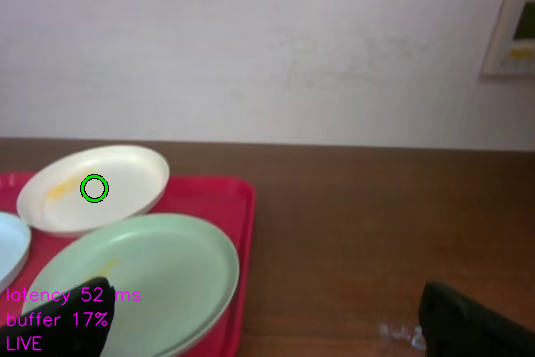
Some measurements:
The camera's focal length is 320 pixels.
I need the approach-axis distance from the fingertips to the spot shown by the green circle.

339 mm

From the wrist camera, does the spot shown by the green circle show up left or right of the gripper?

left

